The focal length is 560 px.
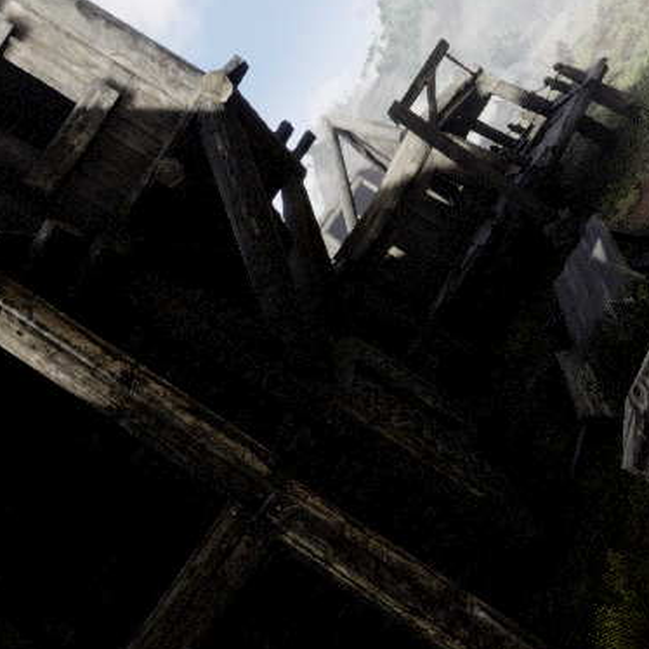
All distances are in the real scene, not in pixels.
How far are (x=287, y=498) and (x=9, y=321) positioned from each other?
2.25 meters

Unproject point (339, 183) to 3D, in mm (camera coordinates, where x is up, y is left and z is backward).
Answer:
(4852, -564, -19287)

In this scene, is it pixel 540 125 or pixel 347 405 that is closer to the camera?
pixel 347 405

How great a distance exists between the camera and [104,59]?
19.9ft

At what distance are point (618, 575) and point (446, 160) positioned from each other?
13.5m

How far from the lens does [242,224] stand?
5.99 m

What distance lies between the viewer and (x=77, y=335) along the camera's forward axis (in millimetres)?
3990

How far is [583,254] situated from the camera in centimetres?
807

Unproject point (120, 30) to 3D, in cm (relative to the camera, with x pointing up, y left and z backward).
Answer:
(304, 209, -597)

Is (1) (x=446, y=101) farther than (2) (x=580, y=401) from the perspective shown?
Yes

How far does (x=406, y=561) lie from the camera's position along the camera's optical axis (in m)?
3.75

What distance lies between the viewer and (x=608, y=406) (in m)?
5.93

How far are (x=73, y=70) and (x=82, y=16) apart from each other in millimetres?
533

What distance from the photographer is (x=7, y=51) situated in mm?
6137

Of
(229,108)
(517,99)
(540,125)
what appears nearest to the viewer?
(229,108)

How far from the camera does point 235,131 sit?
594 cm

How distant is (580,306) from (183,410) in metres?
6.26

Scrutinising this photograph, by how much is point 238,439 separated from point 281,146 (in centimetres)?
562

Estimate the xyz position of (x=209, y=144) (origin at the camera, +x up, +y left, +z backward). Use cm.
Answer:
(189, 120, -600)

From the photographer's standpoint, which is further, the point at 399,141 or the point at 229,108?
the point at 399,141

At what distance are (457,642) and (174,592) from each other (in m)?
1.95

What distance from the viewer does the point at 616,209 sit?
36.9ft

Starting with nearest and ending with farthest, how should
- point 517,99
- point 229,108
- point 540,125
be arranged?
point 229,108 < point 517,99 < point 540,125
